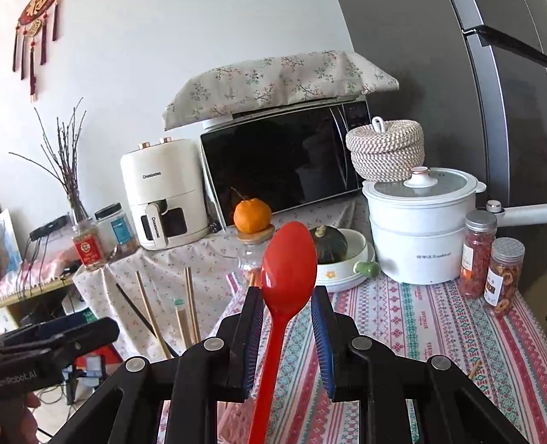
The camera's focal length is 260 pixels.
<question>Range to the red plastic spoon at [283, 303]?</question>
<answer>Approx. 4.4 inches</answer>
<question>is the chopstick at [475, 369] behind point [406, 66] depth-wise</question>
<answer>Nope</answer>
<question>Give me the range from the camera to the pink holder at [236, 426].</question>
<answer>Approx. 8.1 inches</answer>
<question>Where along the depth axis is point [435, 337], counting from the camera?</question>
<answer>Approx. 12.2 inches</answer>
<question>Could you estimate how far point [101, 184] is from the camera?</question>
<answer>Approx. 32.7 inches</answer>
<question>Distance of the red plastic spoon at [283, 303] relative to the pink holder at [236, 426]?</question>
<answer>Approx. 7.9 inches</answer>
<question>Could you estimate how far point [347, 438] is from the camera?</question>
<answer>Approx. 8.5 inches</answer>
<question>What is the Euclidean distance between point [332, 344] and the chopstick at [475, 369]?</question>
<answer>Approx. 12.8 inches</answer>
